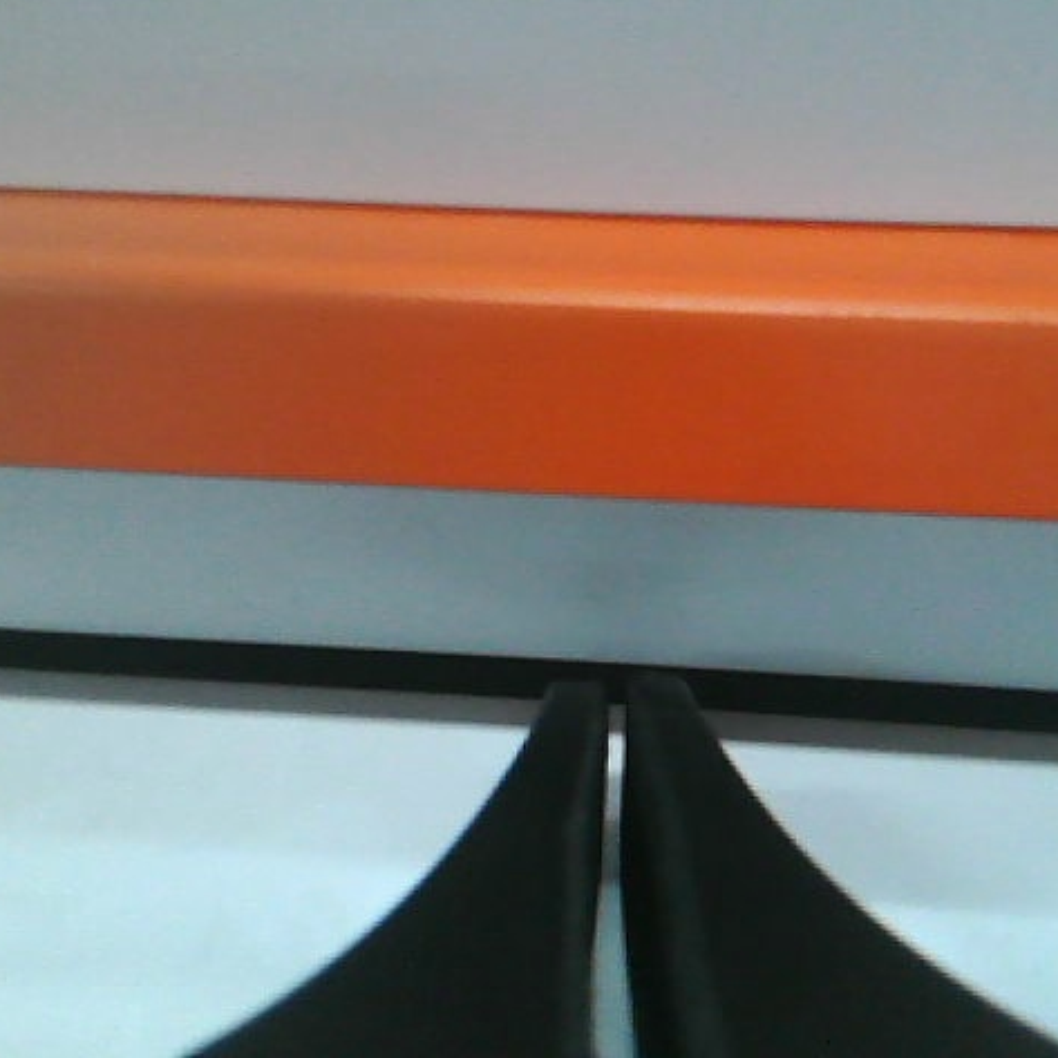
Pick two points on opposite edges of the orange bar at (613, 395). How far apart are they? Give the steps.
True span ≈ 2.8 cm
Edges: (609, 495), (621, 220)
Span in the image = √((621 − 609)² + (495 − 220)²) = 275 px
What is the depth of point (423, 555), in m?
0.144
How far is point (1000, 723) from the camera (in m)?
0.156
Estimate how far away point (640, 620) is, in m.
0.148
